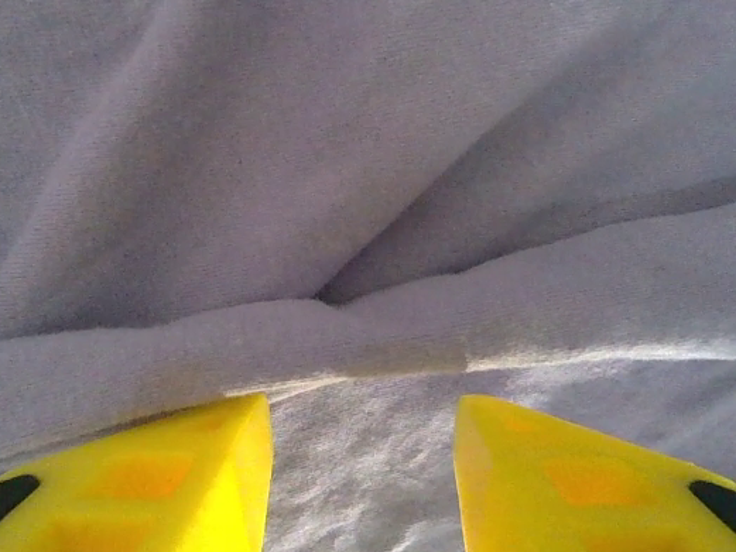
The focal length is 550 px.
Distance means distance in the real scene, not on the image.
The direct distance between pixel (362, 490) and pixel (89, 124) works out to 9 cm.
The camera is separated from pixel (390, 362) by 9 cm.
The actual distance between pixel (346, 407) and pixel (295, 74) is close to 6 cm.
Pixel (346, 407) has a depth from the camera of 11 cm.
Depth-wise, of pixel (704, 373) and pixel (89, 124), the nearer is pixel (89, 124).
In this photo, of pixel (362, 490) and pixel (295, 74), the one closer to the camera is pixel (295, 74).
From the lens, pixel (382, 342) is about 9 cm away.
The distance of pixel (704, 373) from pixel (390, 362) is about 9 cm.
